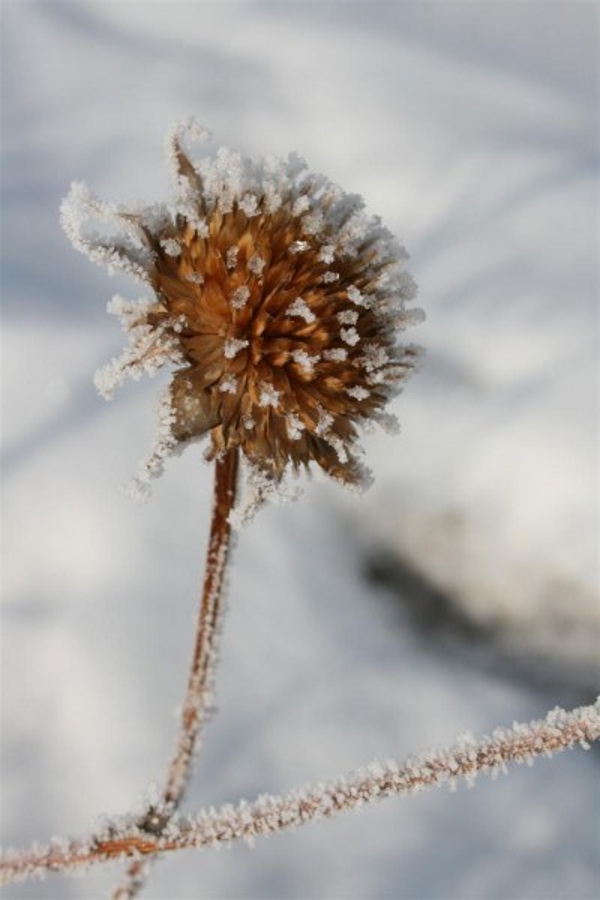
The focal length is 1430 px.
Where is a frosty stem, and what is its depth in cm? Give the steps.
Pixel: (204, 630)
Edges: (174, 807), (234, 450)
Span in the image = √((234 − 174)² + (807 − 450)²) = 362 px
True span ≈ 2.8 cm
Distance from the camera = focal length × true span / span in the image = 1430 × 2.8 / 362 = 11.1 cm
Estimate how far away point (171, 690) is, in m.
0.15
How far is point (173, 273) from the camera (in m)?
0.11
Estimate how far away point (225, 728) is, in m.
0.15
